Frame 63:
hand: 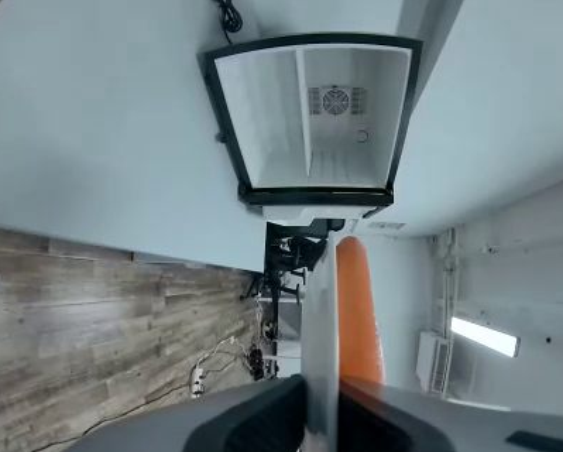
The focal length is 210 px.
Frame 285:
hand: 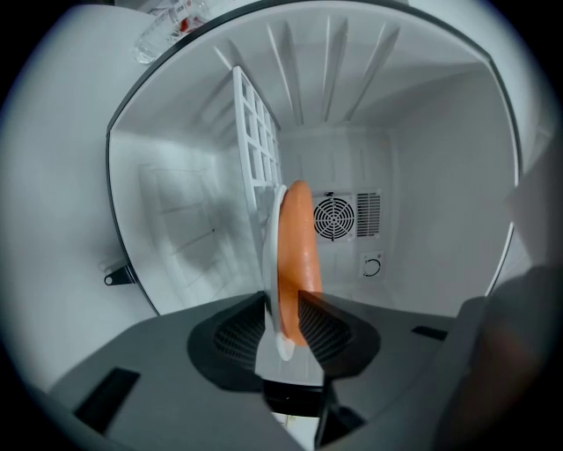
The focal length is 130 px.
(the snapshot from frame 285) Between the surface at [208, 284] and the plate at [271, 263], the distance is 0.22 m.
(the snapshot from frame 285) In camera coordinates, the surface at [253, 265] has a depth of 0.32 m.
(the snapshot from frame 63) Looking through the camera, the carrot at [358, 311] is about 0.11 m away.
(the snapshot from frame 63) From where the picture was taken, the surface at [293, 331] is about 3.33 m away.
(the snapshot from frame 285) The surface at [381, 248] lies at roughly 0.25 m from the camera.
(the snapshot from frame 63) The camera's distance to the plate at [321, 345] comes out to 0.09 m.
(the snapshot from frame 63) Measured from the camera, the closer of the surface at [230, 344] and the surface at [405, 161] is the surface at [405, 161].
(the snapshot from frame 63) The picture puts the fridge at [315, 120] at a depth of 0.71 m.
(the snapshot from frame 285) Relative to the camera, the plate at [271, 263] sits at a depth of 0.10 m.
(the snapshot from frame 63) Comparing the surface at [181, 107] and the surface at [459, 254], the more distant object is the surface at [459, 254].
